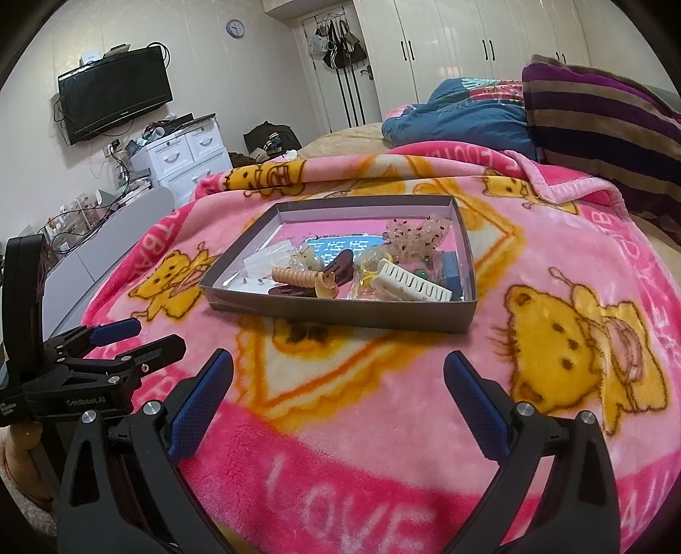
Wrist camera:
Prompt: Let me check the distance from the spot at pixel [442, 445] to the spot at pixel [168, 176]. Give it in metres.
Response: 1.564

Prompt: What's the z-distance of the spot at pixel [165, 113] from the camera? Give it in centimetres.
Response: 121.5

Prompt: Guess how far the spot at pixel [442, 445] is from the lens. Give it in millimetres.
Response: 142

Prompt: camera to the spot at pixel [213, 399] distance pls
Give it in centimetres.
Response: 8.8

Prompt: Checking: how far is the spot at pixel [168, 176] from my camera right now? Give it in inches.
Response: 44.3

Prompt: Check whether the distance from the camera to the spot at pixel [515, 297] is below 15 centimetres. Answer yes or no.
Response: no

